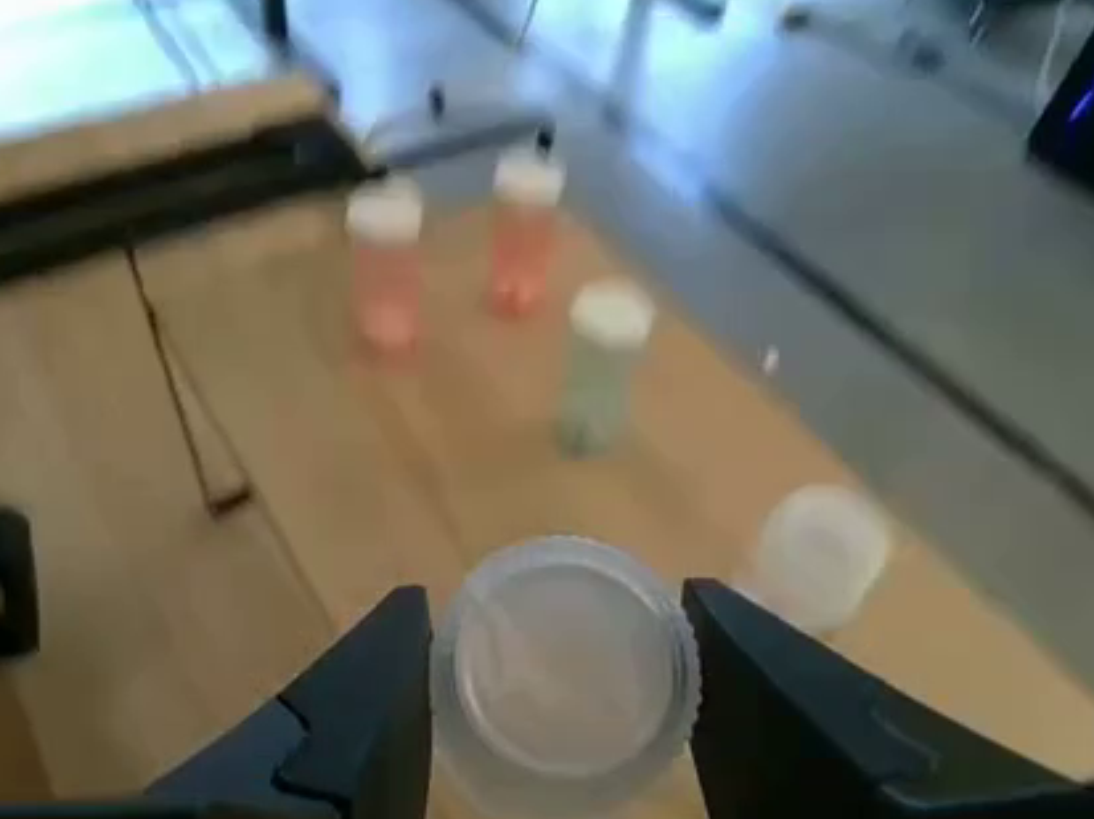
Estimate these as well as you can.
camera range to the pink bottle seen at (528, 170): 325 mm
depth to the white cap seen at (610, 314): 279 mm
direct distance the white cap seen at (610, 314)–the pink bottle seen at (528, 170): 82 mm
